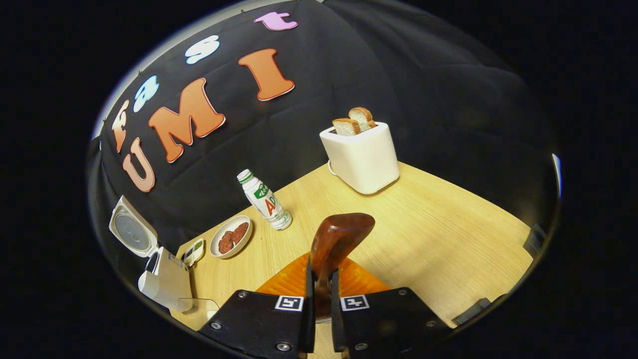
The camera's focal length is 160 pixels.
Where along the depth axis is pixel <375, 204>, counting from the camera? 337 millimetres
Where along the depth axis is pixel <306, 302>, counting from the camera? 64 millimetres
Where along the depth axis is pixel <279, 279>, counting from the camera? 89 millimetres
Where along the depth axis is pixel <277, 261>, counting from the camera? 305 millimetres
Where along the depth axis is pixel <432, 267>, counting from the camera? 157 millimetres
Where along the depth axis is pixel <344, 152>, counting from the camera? 312 millimetres
